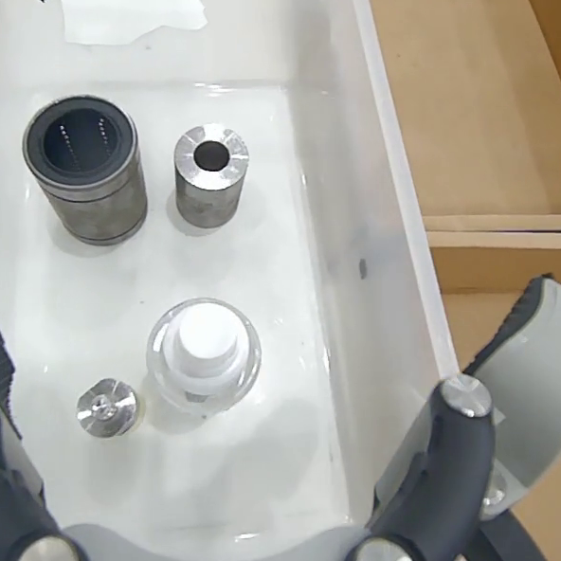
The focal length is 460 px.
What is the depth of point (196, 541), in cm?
22.5
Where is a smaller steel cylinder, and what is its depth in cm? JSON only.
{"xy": [211, 175], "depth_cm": 23.0}
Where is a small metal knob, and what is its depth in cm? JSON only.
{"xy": [107, 408], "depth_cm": 19.0}
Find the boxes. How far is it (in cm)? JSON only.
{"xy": [479, 64], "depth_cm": 33.3}
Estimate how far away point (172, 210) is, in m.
0.28
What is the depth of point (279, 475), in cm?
23.8
